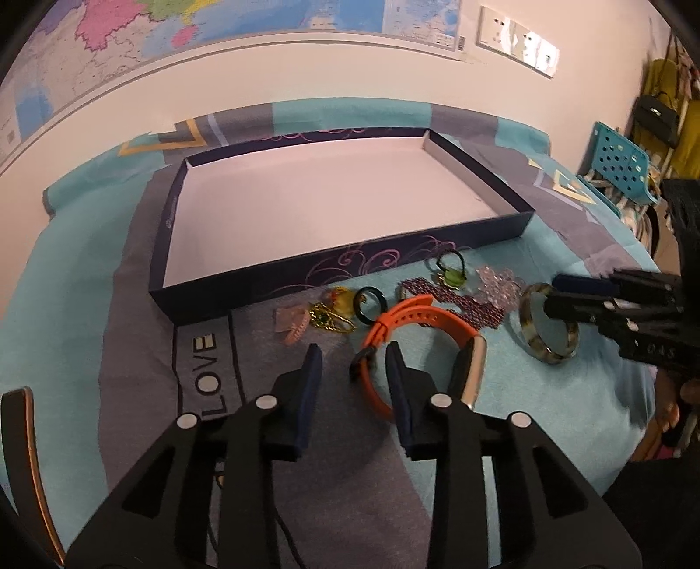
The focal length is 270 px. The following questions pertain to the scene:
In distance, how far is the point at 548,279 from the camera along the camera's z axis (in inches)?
7.34

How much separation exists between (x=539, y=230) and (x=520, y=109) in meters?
0.41

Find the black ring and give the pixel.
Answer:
[370, 302]

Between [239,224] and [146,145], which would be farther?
[146,145]

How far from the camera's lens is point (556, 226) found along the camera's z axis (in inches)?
9.54

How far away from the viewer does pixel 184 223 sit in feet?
0.64

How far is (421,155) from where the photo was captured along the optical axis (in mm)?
305

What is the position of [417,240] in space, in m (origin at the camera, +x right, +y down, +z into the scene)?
(0.041, -0.026, 0.166)

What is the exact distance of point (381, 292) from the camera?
16.8cm

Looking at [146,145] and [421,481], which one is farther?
[146,145]

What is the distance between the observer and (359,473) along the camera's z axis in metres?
0.10

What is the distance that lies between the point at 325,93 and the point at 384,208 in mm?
244

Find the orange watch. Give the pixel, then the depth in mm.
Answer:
(438, 317), 149 mm

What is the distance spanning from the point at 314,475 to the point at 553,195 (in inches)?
16.40

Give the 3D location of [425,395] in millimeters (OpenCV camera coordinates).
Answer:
(24, 38, 83)

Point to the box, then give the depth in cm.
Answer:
[394, 258], 17.2 cm

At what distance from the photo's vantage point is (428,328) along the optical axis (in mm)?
153

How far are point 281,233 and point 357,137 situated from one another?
169 mm

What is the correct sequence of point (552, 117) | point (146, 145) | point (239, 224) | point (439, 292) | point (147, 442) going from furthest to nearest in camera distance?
point (552, 117), point (146, 145), point (239, 224), point (439, 292), point (147, 442)

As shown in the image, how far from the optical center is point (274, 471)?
97 millimetres
